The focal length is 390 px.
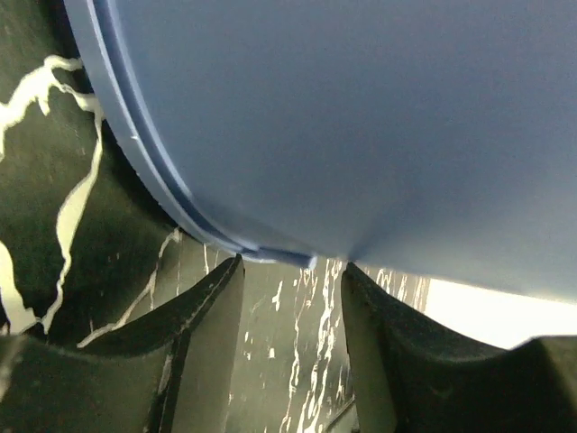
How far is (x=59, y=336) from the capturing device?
0.11m

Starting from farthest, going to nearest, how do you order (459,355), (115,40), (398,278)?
1. (398,278)
2. (115,40)
3. (459,355)

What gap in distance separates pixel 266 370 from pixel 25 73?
185mm

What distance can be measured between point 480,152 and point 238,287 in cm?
9.9

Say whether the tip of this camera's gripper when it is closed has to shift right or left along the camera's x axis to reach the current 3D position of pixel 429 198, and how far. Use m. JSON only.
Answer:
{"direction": "right", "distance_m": 0.030}

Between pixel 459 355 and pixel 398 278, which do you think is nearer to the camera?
pixel 459 355

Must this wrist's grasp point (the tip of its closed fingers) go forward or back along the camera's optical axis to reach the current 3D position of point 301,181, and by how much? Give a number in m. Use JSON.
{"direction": "back", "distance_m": 0.052}

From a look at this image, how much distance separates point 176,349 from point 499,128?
2.89 inches

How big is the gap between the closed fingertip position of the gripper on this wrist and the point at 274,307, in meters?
0.08

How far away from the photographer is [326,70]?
74 mm

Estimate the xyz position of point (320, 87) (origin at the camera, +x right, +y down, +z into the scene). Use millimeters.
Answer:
(6, -25, 76)

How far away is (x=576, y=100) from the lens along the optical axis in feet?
0.21

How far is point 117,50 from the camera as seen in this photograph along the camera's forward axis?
85mm

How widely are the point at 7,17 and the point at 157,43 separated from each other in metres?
0.04

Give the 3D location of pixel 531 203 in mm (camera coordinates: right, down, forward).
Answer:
(51, -3, 80)

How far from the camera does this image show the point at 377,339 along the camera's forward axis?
0.283 ft

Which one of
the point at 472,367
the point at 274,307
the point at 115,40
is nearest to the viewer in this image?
the point at 472,367

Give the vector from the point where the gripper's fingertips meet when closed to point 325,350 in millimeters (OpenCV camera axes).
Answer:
(27, 83, 150)

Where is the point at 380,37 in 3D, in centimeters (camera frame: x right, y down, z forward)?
(1.6, -3.1, 6.6)

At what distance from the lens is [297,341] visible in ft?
0.83

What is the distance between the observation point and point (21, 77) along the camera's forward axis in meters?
0.09

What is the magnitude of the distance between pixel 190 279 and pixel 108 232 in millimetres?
44

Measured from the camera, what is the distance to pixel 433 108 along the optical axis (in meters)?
0.07

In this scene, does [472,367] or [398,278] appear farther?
[398,278]

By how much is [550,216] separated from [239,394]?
17.2 cm

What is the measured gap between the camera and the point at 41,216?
0.10 meters

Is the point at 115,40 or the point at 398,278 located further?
the point at 398,278
